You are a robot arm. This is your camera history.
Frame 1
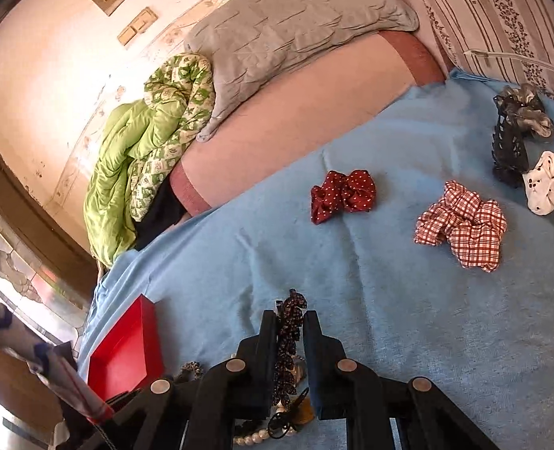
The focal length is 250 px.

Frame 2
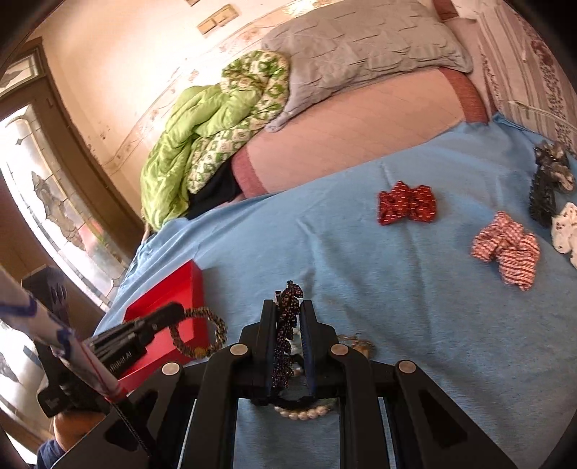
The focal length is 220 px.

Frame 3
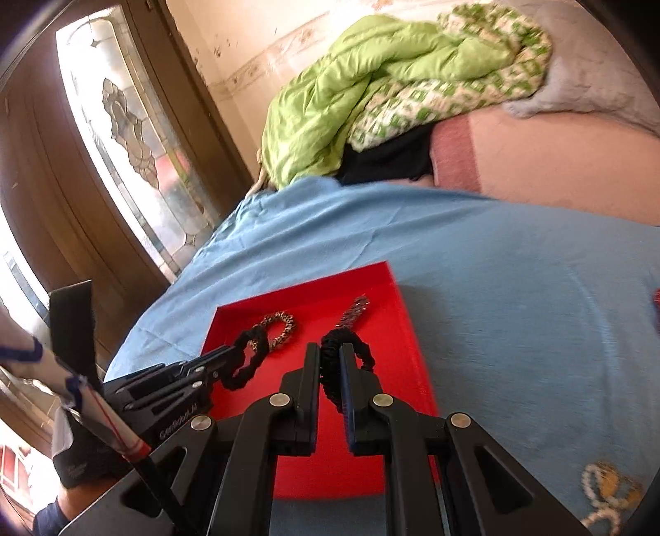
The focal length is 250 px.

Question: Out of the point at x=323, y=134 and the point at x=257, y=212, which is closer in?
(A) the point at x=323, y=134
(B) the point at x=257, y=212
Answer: A

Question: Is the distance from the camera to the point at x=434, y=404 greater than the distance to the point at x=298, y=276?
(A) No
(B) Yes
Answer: A

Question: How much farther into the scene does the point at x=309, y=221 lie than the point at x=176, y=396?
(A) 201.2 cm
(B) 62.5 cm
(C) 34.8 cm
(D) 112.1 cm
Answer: C

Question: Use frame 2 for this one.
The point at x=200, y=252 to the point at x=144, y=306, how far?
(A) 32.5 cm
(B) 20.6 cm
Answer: B

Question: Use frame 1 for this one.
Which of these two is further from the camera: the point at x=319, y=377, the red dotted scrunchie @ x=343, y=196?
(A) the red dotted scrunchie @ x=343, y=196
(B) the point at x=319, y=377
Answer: A

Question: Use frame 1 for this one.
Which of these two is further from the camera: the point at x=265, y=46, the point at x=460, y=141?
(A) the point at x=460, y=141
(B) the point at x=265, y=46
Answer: B

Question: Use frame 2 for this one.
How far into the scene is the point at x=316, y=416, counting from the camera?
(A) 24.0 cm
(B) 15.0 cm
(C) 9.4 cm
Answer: B

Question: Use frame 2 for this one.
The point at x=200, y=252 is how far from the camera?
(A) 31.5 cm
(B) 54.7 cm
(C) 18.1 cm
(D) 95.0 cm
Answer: B

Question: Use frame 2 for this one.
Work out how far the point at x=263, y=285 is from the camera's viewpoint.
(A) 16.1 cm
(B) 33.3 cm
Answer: B

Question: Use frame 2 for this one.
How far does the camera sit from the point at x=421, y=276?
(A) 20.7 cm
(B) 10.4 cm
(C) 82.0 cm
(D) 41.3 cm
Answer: A

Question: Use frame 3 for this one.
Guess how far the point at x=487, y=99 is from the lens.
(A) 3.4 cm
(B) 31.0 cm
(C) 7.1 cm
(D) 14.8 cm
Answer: B

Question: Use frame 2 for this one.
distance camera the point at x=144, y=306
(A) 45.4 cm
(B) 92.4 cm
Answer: A

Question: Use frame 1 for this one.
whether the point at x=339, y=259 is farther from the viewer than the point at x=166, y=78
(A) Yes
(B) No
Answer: B

